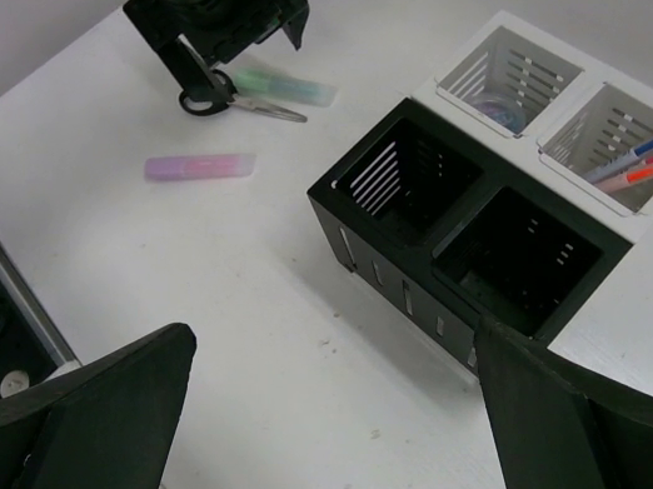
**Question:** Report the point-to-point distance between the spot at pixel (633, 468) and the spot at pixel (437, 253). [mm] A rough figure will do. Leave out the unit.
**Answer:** 253

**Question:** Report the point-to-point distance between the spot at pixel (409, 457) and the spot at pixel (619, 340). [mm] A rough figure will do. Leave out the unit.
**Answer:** 197

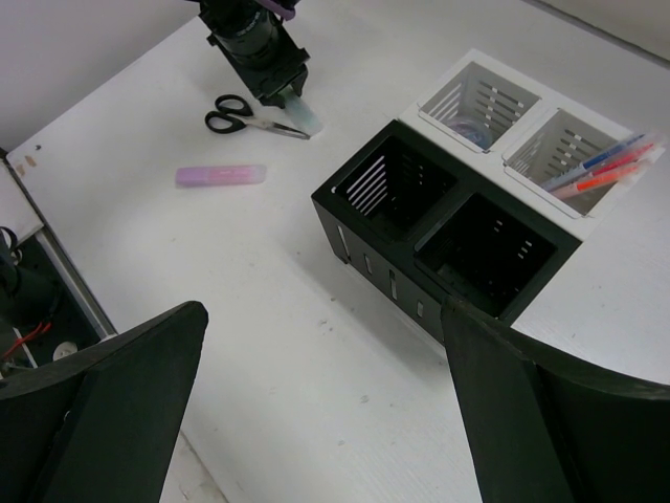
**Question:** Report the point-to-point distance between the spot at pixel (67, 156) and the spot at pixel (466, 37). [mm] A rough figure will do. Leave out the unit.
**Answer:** 599

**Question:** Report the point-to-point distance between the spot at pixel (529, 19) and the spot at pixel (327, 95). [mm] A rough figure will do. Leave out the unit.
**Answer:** 298

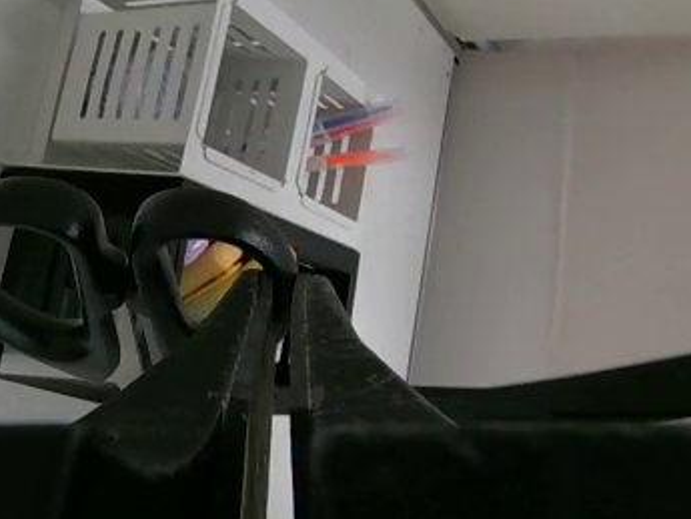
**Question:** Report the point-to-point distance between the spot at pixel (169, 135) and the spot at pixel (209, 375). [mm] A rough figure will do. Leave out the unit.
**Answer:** 294

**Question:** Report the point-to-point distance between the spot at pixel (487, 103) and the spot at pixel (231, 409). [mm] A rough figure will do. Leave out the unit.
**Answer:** 1022

